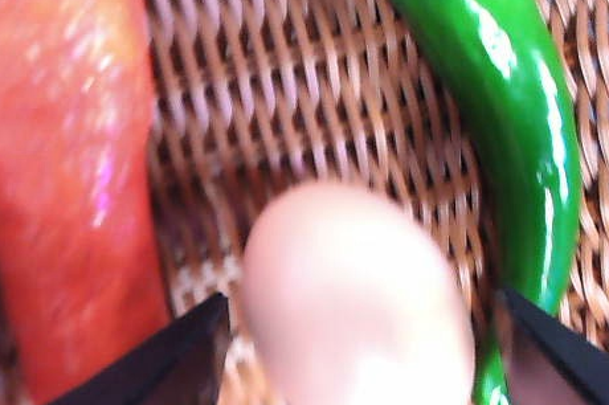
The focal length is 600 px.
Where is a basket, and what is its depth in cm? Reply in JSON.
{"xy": [302, 94], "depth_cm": 14.5}
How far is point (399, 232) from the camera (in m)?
0.124
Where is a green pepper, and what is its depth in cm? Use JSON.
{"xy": [494, 81], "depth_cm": 12.9}
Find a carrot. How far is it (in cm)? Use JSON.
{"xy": [45, 150], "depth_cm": 10.1}
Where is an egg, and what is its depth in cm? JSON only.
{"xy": [356, 335], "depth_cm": 11.3}
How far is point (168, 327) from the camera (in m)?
0.106
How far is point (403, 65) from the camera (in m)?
0.152
